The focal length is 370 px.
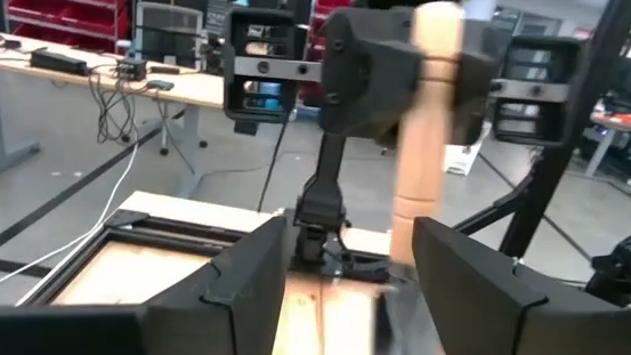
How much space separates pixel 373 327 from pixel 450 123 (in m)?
0.53

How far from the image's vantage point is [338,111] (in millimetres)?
180

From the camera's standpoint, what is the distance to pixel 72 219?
81.96 inches

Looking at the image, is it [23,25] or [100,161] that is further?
[23,25]

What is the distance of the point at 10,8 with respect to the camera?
161.62 inches

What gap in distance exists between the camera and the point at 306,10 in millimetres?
4235

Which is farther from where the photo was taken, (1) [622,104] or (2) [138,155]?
(1) [622,104]

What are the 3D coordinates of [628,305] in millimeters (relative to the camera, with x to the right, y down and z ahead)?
(617, 252, 719)

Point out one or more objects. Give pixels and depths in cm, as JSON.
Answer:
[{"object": "handle", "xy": [423, 112], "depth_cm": 12.9}]

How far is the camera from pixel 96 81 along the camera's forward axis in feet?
5.97

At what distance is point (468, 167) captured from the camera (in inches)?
154.02

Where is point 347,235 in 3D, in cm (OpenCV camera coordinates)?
(7.2, 13.1, 83.6)

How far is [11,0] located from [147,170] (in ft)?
10.46

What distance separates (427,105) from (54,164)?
10.168ft

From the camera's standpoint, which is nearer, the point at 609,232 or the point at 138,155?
the point at 138,155

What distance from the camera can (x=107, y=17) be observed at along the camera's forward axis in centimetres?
411.6

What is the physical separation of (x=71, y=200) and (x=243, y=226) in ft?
6.53

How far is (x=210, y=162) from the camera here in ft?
10.05
